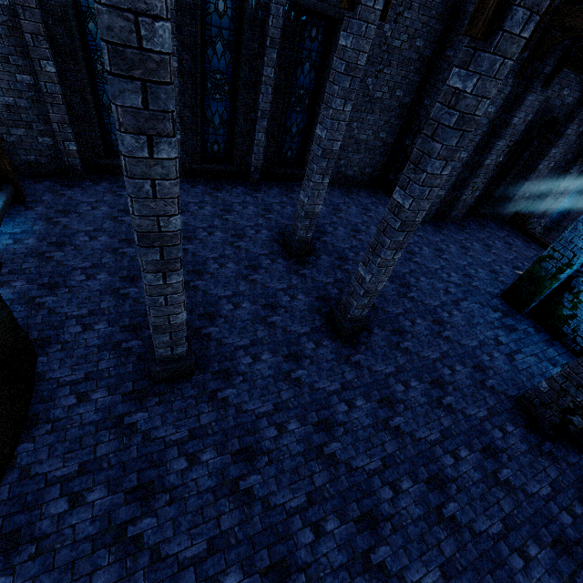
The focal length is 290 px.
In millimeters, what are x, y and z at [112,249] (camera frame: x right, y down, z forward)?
(-4567, -1081, 7438)

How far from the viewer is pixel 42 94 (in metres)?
7.80

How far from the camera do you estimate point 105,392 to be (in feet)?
16.3

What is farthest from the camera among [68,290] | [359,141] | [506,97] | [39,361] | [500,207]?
[500,207]

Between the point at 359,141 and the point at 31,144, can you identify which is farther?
the point at 359,141

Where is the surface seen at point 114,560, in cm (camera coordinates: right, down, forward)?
(-218, 332, 359)

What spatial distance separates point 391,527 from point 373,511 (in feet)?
1.02

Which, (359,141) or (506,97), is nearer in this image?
(506,97)

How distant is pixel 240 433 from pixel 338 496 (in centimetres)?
185

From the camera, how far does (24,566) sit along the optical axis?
3.41 m

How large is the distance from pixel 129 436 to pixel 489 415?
23.2 feet

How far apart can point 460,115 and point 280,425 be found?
18.0 feet

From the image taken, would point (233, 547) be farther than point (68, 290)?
No

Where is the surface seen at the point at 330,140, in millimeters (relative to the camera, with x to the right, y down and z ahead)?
(887, -3455, 6680)

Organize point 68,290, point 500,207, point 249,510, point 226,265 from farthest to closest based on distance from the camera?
point 500,207, point 226,265, point 68,290, point 249,510

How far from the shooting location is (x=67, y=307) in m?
5.96

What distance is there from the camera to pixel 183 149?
1024cm

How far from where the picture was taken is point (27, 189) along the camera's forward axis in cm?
840

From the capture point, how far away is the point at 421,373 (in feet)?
22.1

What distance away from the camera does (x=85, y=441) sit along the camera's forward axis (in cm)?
440

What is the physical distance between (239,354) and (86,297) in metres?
3.52

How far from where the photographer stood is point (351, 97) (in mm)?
6188

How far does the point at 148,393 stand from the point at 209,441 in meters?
1.37
